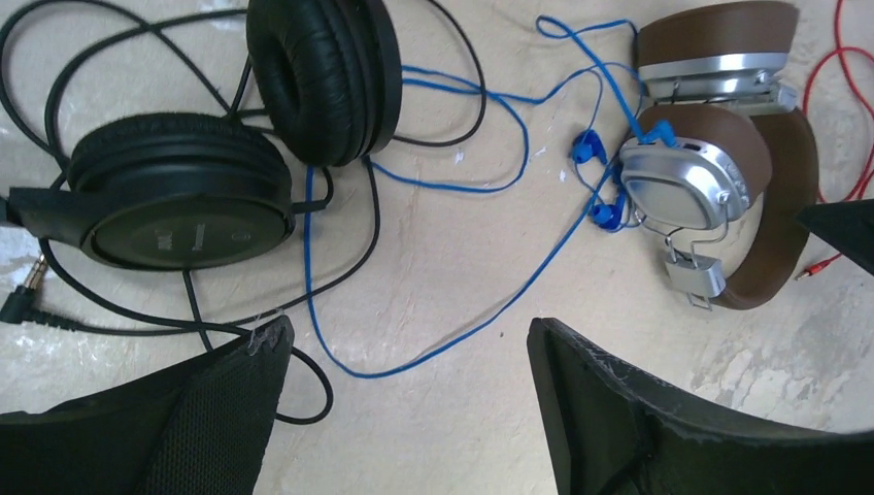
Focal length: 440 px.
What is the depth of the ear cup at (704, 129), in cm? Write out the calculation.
Physical size ≈ 6.7 cm
Edge pixels: (668, 105), (771, 174)
Size in pixels = √((771 - 668)² + (174 - 105)²) = 124 px
Distance from the camera = focal length · physical size / size in pixels = 440 · 6.7 / 124 = 23.8 cm
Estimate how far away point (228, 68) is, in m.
0.188
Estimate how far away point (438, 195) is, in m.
0.237
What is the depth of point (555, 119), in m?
0.262
